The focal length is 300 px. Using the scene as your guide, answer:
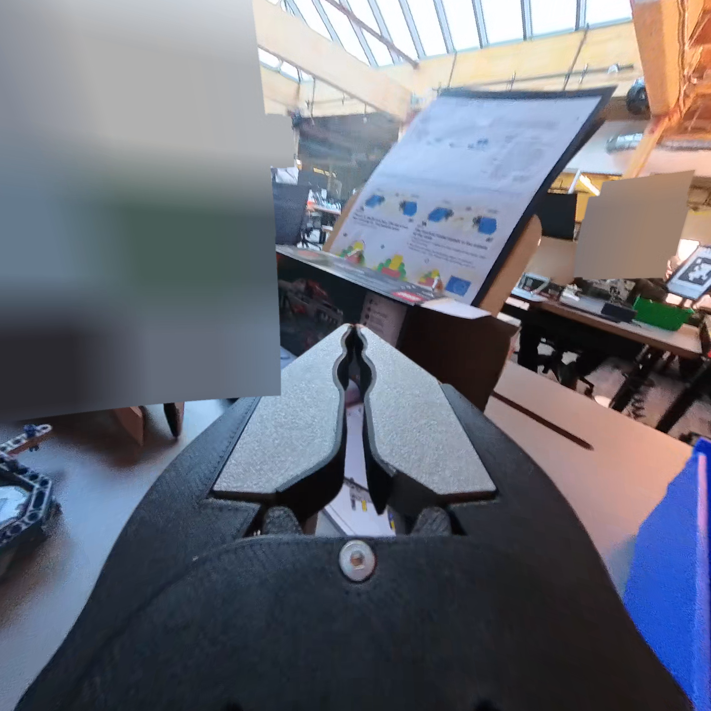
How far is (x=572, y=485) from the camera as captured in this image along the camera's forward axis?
318mm

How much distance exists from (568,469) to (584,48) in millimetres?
7325

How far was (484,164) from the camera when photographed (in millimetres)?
463

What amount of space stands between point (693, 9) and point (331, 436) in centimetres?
557.4

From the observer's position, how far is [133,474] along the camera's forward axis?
23.5 centimetres

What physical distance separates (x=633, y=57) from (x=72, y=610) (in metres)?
7.147

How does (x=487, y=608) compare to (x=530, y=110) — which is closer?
(x=487, y=608)

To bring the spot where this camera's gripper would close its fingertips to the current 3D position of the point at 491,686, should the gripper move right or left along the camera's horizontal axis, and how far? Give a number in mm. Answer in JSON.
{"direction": "right", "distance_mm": 18}

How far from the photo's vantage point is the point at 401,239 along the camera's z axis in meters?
0.486

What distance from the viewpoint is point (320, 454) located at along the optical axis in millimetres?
72

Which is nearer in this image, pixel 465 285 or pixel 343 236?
pixel 465 285

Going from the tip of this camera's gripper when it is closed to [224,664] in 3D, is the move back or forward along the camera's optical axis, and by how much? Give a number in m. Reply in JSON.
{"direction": "back", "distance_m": 0.113}

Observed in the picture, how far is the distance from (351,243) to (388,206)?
0.088 m

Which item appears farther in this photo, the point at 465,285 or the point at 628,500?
the point at 465,285

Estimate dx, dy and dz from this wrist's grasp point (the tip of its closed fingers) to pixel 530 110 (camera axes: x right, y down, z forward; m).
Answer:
(0.280, -0.377, 0.322)

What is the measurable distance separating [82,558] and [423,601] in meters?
0.239

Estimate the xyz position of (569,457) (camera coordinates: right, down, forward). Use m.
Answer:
(0.257, 0.123, 0.359)

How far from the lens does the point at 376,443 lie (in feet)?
0.249

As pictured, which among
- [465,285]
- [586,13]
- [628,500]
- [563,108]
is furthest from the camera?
[586,13]

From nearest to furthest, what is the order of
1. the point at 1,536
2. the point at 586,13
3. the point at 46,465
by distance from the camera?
the point at 1,536, the point at 46,465, the point at 586,13

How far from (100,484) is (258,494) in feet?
0.800

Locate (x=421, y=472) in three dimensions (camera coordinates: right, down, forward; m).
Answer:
(0.015, 0.027, 0.068)

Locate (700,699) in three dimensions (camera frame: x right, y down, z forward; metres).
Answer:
(0.110, 0.109, 0.095)

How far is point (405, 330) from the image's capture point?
0.313 meters

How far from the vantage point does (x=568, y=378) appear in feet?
6.601

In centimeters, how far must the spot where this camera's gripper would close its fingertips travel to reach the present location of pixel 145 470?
21.9

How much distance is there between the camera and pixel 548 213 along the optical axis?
136.1 cm
